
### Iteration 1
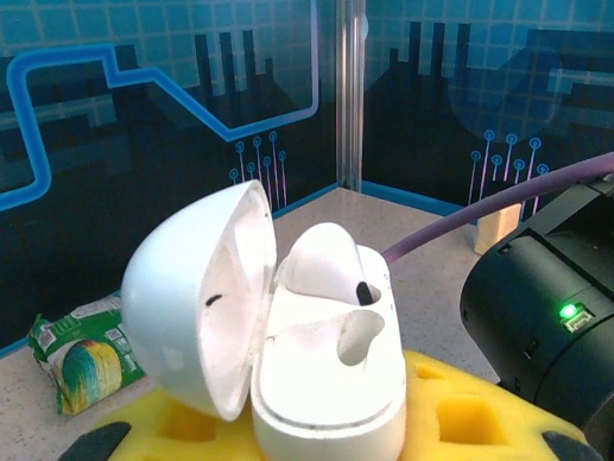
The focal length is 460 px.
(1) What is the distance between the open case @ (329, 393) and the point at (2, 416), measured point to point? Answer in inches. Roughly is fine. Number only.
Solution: 19
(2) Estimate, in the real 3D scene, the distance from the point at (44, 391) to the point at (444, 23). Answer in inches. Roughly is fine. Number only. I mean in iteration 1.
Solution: 29
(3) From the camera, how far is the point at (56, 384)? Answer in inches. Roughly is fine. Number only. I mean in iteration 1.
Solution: 17

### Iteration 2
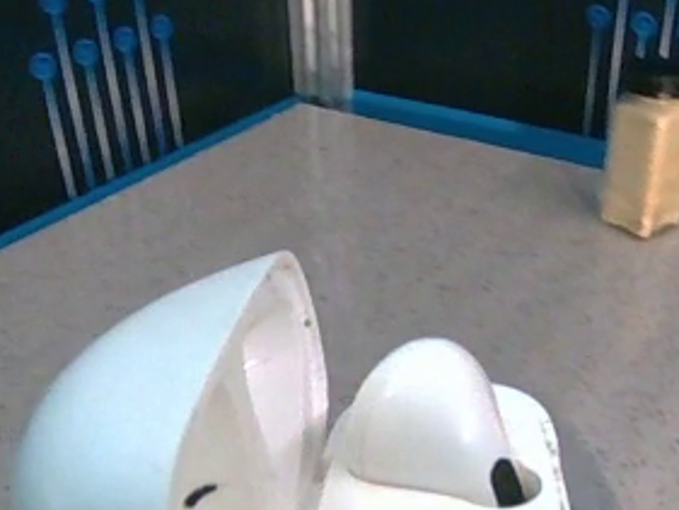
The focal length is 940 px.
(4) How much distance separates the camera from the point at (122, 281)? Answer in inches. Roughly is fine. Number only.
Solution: 22
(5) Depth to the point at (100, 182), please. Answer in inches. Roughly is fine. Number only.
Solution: 28
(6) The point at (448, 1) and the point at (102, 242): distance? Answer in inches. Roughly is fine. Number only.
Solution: 14
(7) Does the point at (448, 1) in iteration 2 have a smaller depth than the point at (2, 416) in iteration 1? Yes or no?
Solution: No.
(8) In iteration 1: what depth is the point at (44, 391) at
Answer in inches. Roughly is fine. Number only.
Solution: 18
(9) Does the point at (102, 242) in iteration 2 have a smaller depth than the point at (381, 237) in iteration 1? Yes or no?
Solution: Yes.
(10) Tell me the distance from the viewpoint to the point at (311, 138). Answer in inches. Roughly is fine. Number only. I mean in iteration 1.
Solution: 34
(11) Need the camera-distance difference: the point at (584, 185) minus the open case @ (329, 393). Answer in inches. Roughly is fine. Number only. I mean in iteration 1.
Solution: 4
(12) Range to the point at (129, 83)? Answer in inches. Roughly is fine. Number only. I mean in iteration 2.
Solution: 28
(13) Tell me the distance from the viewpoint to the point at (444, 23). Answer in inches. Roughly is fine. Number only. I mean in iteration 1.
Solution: 28
